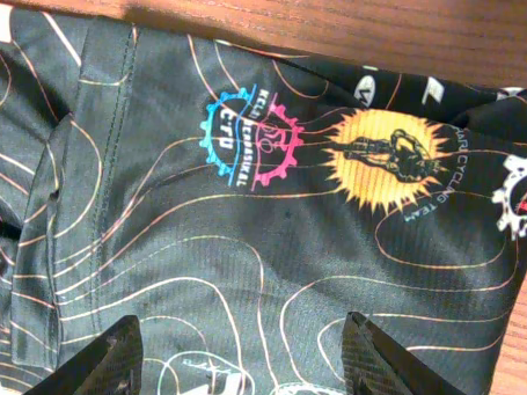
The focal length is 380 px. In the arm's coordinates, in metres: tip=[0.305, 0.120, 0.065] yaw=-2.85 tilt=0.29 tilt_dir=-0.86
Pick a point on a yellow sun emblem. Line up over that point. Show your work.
Yellow sun emblem: pixel (383, 146)
Where the gripper would land: (255, 277)
Error right in the image ≈ 0.043 m
Error up in the image ≈ 0.050 m
Image right, in the arm's axes = (cos(yaw), sin(yaw)) = (cos(-2.85), sin(-2.85)) = (-0.958, -0.287)
Image up, in the arm's axes = (-sin(yaw), cos(yaw)) = (0.287, -0.958)
Move = error right · image right + error up · image up = 0.043 · (-0.958, -0.287) + 0.050 · (0.287, -0.958) = (-0.027, -0.060) m
New position = tip + move = (0.305, 0.120) + (-0.027, -0.060) = (0.278, 0.060) m
Length of the move = √((-0.027)² + (-0.060)²) = 0.066 m
Lined up before the move (within 0.02 m)? 0.066 ≥ 0.02, so no
